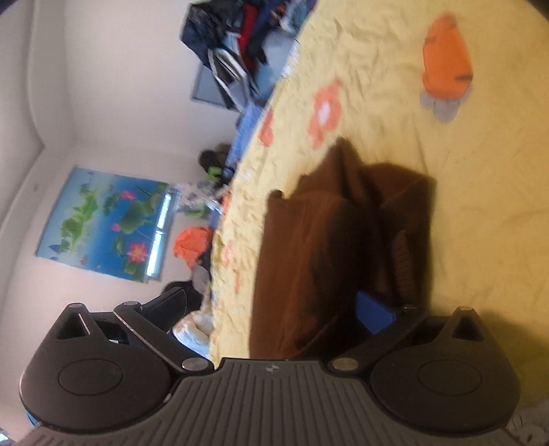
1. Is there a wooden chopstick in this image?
No.
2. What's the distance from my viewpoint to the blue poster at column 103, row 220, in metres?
The estimated depth of the blue poster at column 103, row 220 from the camera is 2.25 m.
